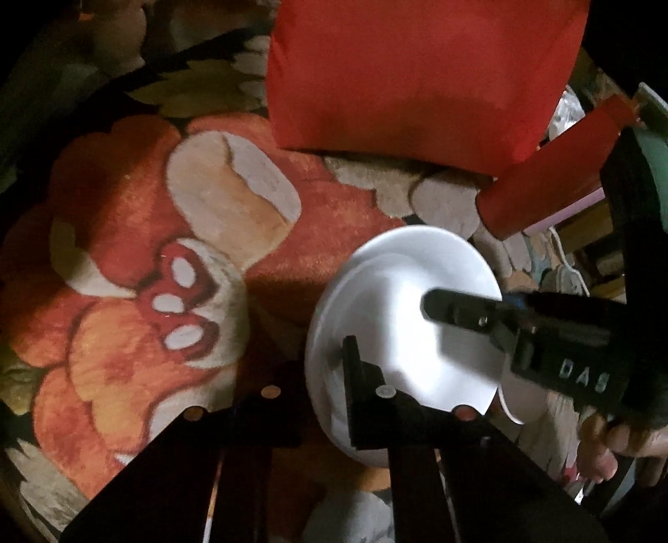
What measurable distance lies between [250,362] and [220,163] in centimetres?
13.4

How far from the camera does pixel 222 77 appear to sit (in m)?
0.182

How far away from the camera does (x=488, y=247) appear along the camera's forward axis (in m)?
0.236

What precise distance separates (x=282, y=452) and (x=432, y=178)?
0.864ft

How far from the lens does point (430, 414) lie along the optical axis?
7.1cm

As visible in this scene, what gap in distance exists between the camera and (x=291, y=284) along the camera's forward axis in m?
0.150

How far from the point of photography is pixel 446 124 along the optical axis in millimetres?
149

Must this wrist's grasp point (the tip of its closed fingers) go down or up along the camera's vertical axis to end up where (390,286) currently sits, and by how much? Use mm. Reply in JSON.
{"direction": "up", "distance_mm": 30}

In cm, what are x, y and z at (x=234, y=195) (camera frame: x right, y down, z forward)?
(-6.4, -5.4, 15.3)

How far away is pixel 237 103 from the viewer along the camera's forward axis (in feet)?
0.582

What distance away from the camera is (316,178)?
0.180 meters

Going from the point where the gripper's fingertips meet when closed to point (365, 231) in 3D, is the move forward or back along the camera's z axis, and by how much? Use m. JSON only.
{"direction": "forward", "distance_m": 0.050}

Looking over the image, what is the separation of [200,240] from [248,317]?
5.5 cm

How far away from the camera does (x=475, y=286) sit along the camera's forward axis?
0.125m

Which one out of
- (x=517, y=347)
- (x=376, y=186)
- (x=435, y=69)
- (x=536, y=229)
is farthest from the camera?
(x=536, y=229)

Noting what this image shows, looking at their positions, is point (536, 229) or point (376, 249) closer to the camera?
point (376, 249)

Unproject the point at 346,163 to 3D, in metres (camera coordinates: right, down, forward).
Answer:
(0.012, -0.093, 0.195)

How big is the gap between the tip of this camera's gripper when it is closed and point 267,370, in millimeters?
39

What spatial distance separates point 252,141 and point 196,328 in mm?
141

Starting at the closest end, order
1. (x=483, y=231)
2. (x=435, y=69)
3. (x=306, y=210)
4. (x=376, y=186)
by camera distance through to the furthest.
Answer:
(x=435, y=69), (x=306, y=210), (x=376, y=186), (x=483, y=231)

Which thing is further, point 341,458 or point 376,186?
point 376,186

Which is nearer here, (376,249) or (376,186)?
(376,249)

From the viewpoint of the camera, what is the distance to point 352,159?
199 mm

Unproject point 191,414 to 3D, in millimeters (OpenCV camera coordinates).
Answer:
(-44, 43, 63)

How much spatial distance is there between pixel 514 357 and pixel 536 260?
31.1 cm

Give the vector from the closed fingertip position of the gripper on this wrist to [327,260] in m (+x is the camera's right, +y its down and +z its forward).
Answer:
(-0.003, -0.046, 0.033)

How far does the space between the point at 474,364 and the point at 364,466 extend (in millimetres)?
94
